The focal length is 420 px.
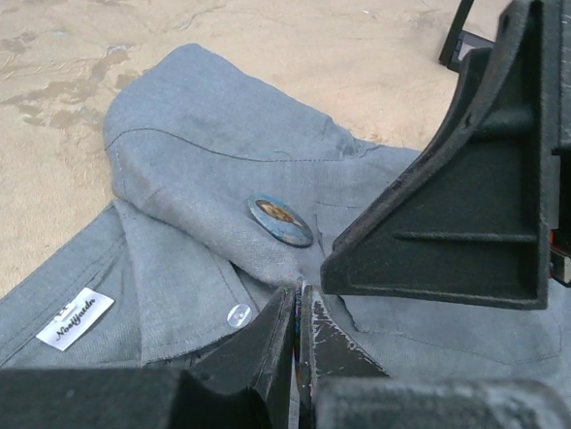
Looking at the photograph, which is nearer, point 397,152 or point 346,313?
point 346,313

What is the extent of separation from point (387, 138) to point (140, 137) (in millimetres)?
188

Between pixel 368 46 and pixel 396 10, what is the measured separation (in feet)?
0.308

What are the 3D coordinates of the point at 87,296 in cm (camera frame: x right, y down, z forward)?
(-10.4, 4.3, 22.8)

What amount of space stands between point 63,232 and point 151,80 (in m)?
0.117

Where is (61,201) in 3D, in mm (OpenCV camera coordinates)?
(-136, -8, 266)

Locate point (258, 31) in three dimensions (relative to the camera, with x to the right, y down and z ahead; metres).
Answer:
(-0.025, -0.173, 0.402)

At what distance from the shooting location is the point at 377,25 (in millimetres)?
440

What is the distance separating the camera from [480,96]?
0.134 m

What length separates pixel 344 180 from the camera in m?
0.287

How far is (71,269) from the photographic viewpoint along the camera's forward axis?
23.8cm

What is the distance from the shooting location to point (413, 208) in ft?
0.487

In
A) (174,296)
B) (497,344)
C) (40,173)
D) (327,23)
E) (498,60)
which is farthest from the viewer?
(327,23)

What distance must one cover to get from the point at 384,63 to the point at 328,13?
93mm

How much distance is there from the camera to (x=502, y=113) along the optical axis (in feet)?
0.427

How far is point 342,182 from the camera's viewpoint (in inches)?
11.28

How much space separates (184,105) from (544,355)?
0.914ft

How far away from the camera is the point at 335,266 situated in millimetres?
161

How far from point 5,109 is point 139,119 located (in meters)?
0.110

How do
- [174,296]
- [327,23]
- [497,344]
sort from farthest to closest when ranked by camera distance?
1. [327,23]
2. [497,344]
3. [174,296]

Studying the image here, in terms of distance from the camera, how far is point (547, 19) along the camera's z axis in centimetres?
11.7

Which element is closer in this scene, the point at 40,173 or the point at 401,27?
the point at 40,173

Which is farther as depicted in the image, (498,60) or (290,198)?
(290,198)
